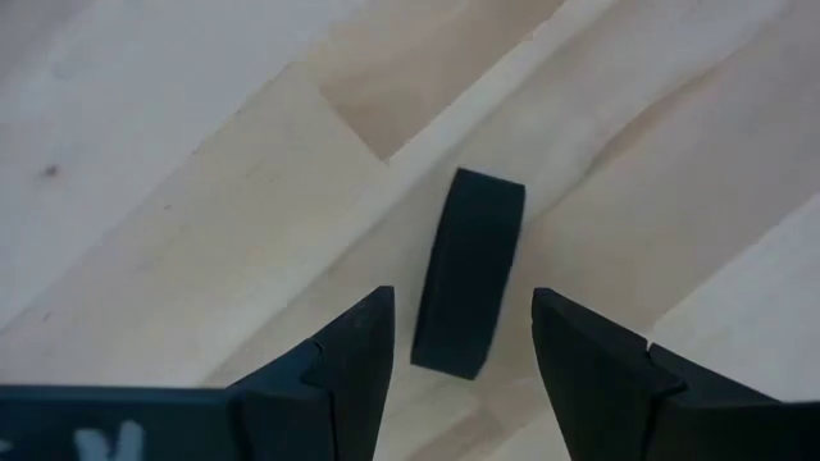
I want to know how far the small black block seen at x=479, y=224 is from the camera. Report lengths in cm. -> Roughly 11.6 centimeters from the viewpoint.
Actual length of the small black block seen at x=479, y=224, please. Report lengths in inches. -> It comes to about 2.3 inches.
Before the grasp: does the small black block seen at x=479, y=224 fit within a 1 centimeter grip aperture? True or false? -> false
